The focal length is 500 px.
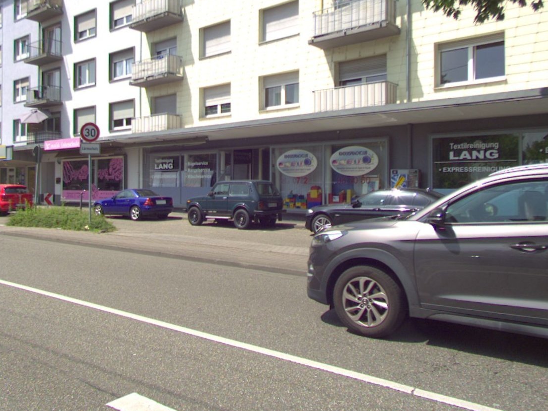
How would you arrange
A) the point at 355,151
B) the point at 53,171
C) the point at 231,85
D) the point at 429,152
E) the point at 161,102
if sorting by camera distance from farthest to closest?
the point at 53,171 → the point at 161,102 → the point at 231,85 → the point at 355,151 → the point at 429,152

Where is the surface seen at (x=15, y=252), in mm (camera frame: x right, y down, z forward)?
(-5800, 1052, 10589)

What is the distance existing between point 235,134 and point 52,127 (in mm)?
16710

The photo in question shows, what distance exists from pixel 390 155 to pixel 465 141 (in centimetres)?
233

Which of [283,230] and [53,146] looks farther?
[53,146]

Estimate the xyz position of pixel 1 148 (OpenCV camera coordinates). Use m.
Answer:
(-20.12, -4.07, 34.22)

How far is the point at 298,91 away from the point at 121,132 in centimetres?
1137

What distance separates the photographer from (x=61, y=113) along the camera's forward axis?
29.8m

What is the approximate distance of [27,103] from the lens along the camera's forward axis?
32.2m

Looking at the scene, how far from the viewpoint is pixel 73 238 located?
12799mm

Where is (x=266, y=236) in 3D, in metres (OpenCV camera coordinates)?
(-0.26, 0.90, 14.99)

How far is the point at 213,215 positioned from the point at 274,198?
2225 millimetres

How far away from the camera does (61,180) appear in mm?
29612

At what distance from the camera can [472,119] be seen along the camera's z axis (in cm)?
1598

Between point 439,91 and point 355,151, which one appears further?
point 355,151

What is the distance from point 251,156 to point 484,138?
10352mm

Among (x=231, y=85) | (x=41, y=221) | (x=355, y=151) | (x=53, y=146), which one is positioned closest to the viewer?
(x=41, y=221)

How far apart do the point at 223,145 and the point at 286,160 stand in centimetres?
365

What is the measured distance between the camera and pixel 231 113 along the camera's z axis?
21.6 m

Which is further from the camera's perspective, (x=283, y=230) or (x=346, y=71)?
(x=346, y=71)

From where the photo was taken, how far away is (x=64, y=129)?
97.2 feet

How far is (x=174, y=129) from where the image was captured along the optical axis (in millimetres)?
23273

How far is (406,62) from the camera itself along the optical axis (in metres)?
17.0
